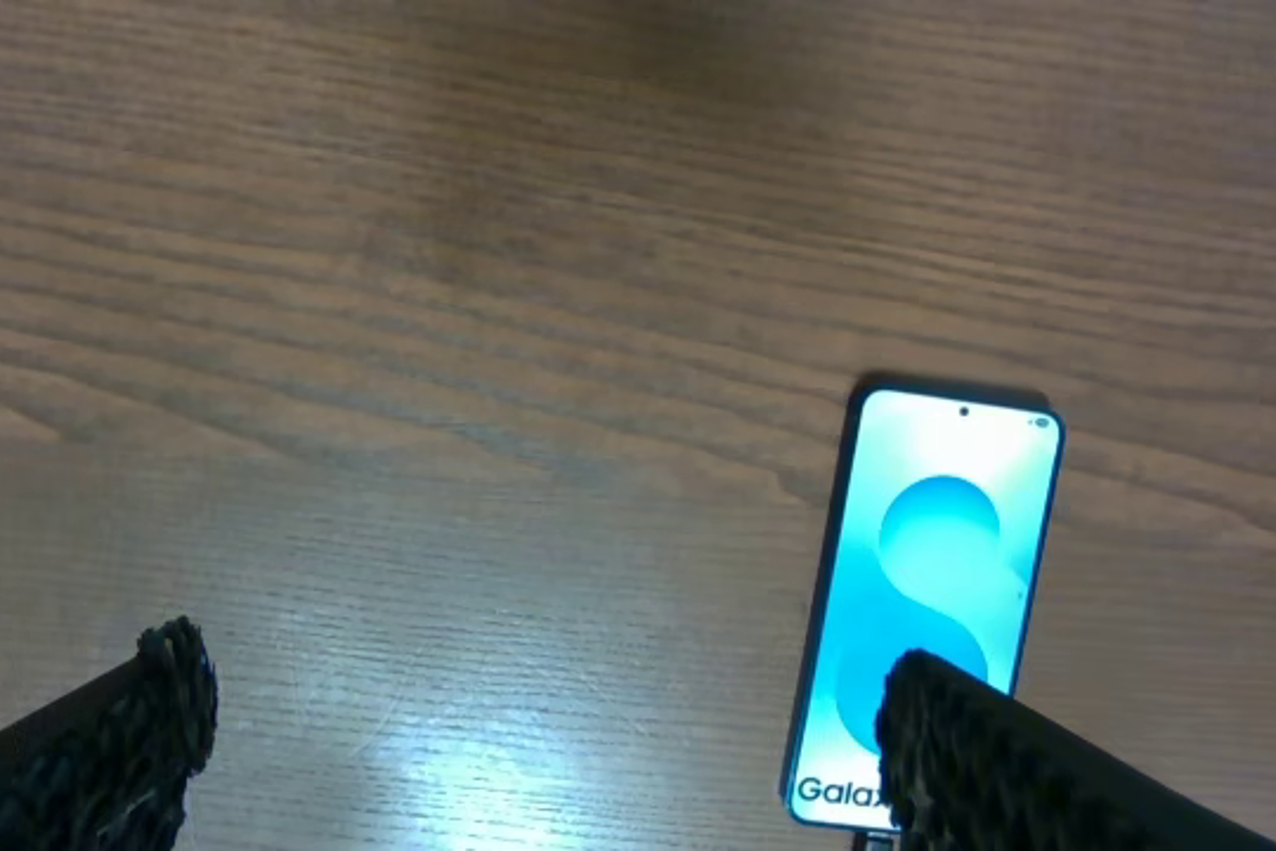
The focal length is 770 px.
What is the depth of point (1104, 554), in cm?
27.7
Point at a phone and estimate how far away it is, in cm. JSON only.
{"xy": [948, 469], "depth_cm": 26.0}
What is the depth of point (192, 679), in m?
0.097
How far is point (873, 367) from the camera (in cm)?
26.5
